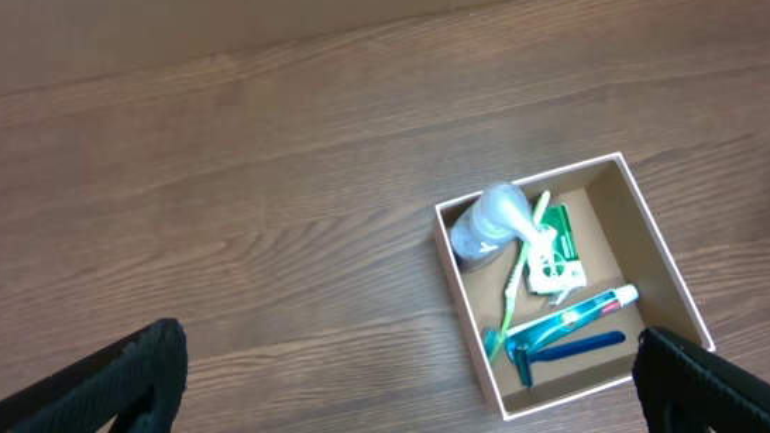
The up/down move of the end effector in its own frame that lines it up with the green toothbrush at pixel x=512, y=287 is 233 mm down.
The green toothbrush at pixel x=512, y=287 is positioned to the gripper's right.
